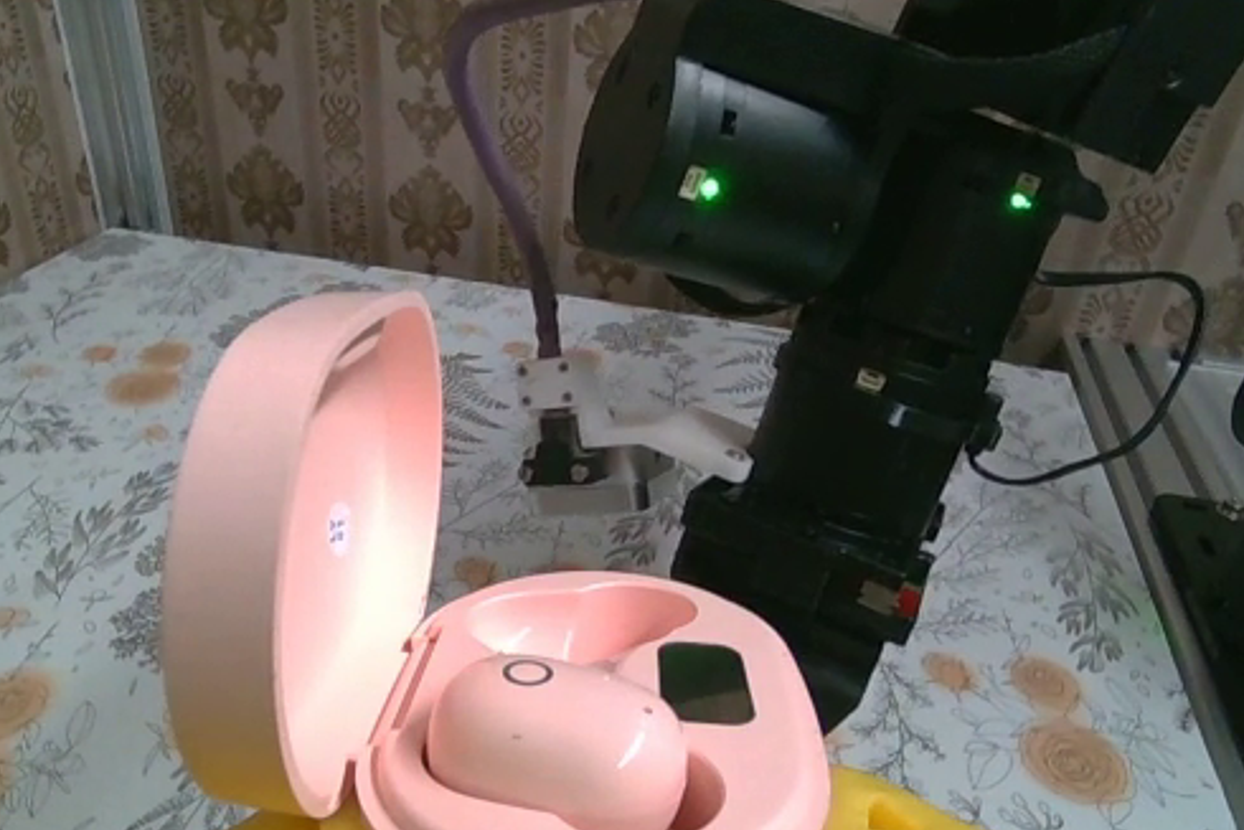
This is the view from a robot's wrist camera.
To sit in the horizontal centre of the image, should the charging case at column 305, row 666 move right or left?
right

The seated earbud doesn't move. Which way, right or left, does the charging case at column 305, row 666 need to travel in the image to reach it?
right

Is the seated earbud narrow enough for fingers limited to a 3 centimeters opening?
yes

